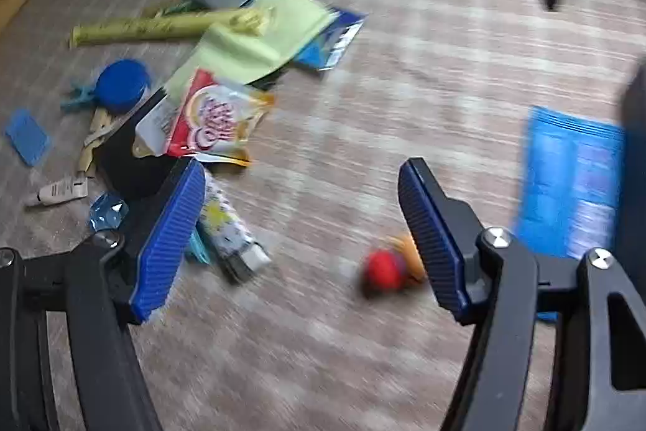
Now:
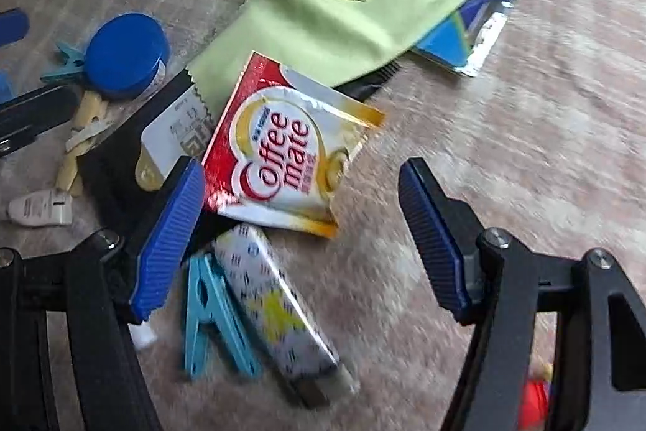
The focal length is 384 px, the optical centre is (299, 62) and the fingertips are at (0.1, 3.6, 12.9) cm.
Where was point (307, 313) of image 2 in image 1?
[235, 214]
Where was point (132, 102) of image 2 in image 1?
[128, 112]
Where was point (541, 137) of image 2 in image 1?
[377, 101]
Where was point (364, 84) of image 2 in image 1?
[263, 82]
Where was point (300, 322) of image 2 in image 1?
[229, 216]
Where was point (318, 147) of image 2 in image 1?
[237, 117]
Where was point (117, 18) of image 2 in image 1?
[114, 64]
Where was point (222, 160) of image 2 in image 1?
[182, 128]
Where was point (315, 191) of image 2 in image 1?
[235, 141]
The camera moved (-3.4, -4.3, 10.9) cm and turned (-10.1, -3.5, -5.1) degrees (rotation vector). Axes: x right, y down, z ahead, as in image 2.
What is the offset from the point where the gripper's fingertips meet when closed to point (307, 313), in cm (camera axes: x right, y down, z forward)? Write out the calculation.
Match in image 1: (235, 214)
Lens distortion: too large to triangulate
Estimated depth ≈ 11.8 cm
Right of the camera ≈ 0.3 cm
Down from the camera ≈ 9.1 cm
Offset = (right, down, depth) - fingertips = (0.3, 9.1, 11.8) - (0.1, 3.6, 12.9) = (0.2, 5.5, -1.1) cm
Would the fingertips close on that exact spot? no
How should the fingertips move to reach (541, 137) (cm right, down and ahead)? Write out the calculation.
Match in image 1: (377, 101)
Lens distortion: too large to triangulate
Estimated depth ≈ 13.1 cm
Right of the camera ≈ 9.8 cm
Down from the camera ≈ 3.0 cm
Offset = (right, down, depth) - fingertips = (9.8, 3.0, 13.1) - (0.1, 3.6, 12.9) = (9.7, -0.6, 0.2) cm
Would the fingertips close on that exact spot? no
